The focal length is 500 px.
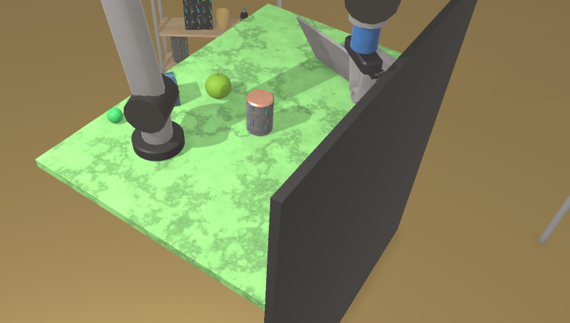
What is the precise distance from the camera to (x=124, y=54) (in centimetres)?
109.7

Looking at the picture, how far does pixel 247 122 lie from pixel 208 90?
0.175 m

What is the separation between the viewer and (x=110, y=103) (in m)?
2.787

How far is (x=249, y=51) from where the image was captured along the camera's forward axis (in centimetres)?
167.1

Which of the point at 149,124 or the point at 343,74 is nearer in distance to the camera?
the point at 149,124

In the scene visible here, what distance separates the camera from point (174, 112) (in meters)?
1.428

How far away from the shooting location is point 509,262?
2.175 meters

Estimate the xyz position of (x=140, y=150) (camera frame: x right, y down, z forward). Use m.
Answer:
(-0.366, -0.028, 1.268)

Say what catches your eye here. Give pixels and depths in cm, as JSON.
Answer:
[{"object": "ball", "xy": [115, 115], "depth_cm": 135.3}, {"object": "can", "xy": [259, 112], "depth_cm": 131.3}]

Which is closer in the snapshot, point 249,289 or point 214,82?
point 249,289

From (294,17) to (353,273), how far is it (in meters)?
0.946

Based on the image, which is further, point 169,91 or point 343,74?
point 343,74

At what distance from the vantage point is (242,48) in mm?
1684

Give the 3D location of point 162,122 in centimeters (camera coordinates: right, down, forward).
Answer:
(-29.4, -9.4, 119.7)

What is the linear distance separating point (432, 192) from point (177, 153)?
1.527 m

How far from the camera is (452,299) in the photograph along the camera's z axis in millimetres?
2031

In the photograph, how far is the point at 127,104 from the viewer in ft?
3.857

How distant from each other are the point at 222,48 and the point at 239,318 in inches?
39.90
